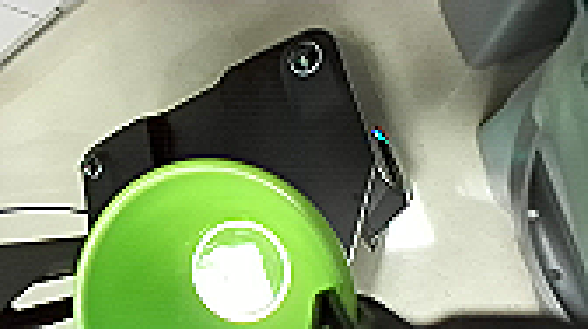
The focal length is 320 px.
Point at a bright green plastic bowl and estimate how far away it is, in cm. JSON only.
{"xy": [211, 253], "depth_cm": 17.1}
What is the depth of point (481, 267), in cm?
64.8
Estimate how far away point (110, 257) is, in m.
0.147
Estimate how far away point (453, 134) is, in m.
0.664
